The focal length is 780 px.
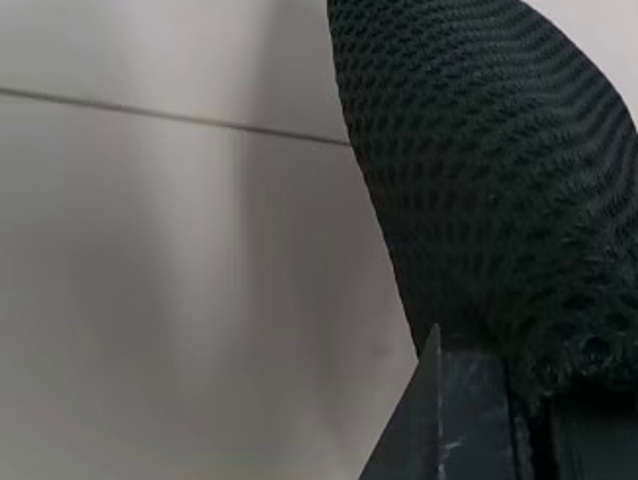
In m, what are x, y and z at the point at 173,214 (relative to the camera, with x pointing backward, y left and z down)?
(-0.164, 0.029, -0.005)

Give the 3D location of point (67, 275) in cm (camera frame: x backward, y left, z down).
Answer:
(-14.8, 4.5, 0.7)

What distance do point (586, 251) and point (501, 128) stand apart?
3.4 cm

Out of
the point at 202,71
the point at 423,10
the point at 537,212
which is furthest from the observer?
the point at 202,71

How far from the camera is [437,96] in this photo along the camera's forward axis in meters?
0.12

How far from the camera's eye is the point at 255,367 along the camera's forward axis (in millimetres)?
158

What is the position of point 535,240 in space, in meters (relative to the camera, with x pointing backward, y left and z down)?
(-0.081, -0.023, 0.000)

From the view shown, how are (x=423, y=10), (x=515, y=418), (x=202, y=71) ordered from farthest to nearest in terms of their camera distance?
1. (x=202, y=71)
2. (x=423, y=10)
3. (x=515, y=418)

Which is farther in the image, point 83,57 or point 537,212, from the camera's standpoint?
point 83,57

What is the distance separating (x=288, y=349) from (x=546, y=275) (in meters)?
0.10

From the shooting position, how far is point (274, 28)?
0.20 m

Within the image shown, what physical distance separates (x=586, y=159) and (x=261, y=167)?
0.09 m

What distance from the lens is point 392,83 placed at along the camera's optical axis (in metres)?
0.13

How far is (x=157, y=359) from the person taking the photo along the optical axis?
0.489ft

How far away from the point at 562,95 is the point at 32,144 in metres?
0.10

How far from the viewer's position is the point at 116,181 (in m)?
0.16

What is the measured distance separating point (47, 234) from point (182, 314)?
0.093ft

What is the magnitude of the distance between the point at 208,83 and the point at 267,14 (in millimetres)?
30

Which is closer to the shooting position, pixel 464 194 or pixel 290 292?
pixel 464 194

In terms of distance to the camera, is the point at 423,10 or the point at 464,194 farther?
the point at 423,10

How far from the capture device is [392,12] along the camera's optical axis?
14.3cm

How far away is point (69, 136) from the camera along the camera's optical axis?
0.16 metres

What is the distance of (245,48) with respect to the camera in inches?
7.56
